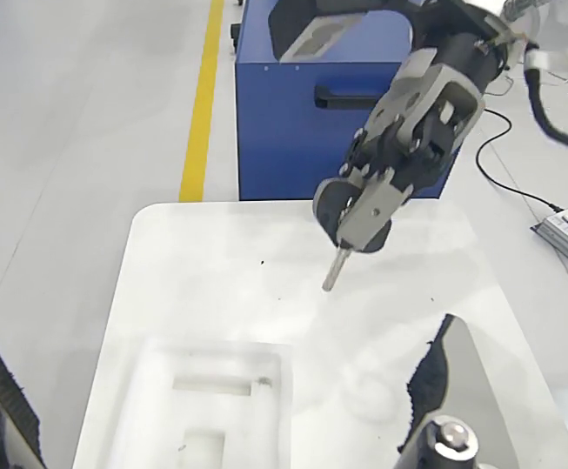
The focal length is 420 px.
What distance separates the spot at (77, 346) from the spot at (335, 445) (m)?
Around 1.002 meters, point to point.

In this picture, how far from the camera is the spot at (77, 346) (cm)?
Estimated at 118.8 centimeters.

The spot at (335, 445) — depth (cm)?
I'd say 47.9 centimeters.

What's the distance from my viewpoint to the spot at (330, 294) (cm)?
Roughly 64.9 centimeters.

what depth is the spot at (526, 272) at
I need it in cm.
Its depth is about 153.7 centimeters.

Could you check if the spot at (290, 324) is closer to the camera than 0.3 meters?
no

